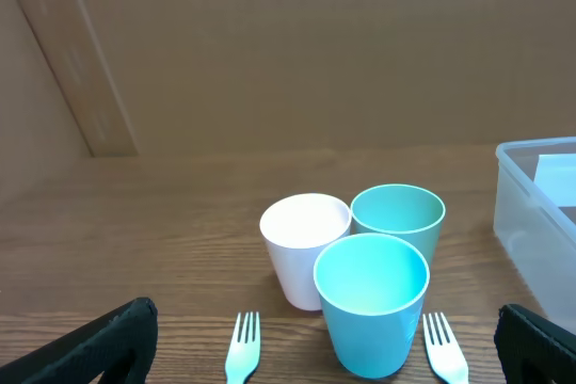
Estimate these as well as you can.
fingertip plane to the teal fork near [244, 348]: 12 cm
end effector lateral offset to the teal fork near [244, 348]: left 7 cm
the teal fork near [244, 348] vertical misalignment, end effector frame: down 16 cm
